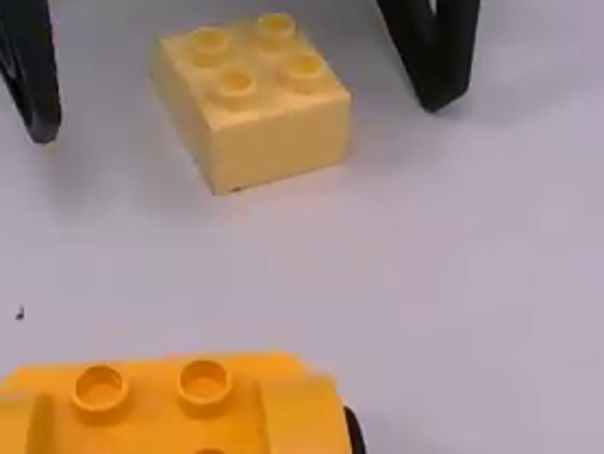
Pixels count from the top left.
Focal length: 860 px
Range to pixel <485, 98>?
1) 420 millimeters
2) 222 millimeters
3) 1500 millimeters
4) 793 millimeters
2)
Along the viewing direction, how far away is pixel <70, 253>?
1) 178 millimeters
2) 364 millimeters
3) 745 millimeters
1)
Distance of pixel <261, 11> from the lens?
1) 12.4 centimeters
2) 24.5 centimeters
2)
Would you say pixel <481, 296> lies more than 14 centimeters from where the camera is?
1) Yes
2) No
1)
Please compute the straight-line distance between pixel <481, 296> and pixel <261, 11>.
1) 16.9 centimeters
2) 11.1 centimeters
2)
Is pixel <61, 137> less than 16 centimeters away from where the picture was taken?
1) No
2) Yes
1)
